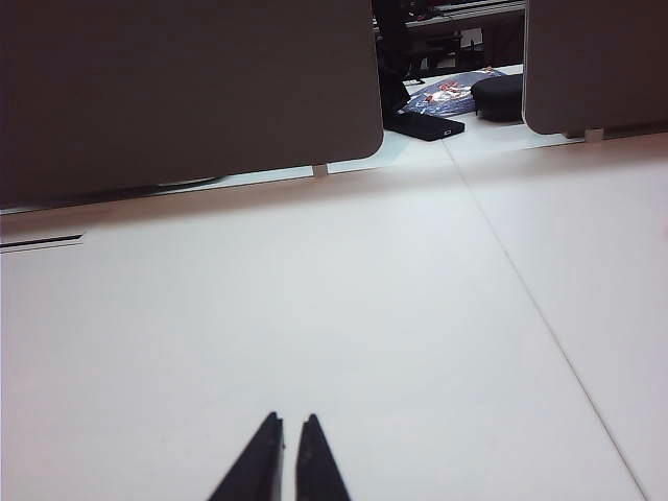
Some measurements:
- Depth reading at the spot at pixel (106, 307)? Give it in centimeters.
- Looking through the camera, the spot at pixel (106, 307) is about 47.3 cm away.
- Say how far the spot at pixel (118, 218) is from the spot at pixel (368, 36). Give it in centimeters.
- The 3D distance between the spot at pixel (118, 218) and the spot at pixel (368, 36) comes to 43.4 cm.
- Which of these is closer to the viewer: the spot at pixel (321, 320) or the spot at pixel (450, 370)?
- Out of the spot at pixel (321, 320) and the spot at pixel (450, 370), closest to the camera is the spot at pixel (450, 370).
- Is the spot at pixel (592, 302) more remote from the camera than the spot at pixel (85, 273)? (Y/N)
- N
- Is the spot at pixel (368, 36) less than 120 cm from the camera? (Y/N)
- Y
- For this image, determine the depth of the spot at pixel (118, 218). Give it in centimeters.
- The camera is separated from the spot at pixel (118, 218) by 69.4 cm.
